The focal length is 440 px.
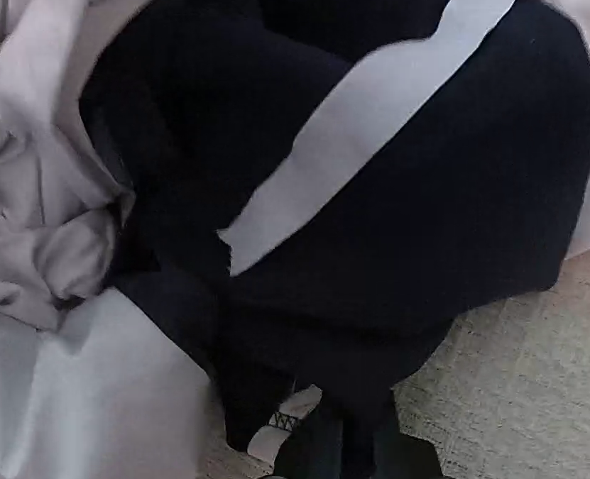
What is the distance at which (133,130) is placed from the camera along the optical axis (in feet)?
0.34

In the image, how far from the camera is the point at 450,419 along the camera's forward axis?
11.5cm

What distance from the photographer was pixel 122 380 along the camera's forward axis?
10.1 cm

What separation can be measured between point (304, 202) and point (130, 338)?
5.5cm

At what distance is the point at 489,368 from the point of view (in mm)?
119

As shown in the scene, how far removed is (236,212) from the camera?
0.10 metres

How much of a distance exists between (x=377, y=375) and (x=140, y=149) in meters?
0.08

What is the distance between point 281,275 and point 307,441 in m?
0.04

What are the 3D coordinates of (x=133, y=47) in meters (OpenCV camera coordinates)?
(-0.041, -0.049, 0.098)

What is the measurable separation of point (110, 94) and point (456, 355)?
0.12 m

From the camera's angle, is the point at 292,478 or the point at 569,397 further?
the point at 569,397

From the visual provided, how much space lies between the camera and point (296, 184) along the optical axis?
98mm

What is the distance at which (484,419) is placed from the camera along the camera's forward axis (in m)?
0.11

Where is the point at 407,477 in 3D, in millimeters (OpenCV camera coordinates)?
(22, 48, 78)

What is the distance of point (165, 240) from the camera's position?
106 millimetres

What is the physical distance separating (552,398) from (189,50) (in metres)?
0.14

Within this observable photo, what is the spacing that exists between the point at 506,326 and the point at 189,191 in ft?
0.33

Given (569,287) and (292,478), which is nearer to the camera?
(292,478)

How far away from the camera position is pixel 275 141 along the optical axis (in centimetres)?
9.8

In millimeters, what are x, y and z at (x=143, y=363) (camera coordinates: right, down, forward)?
(-39, 30, 104)
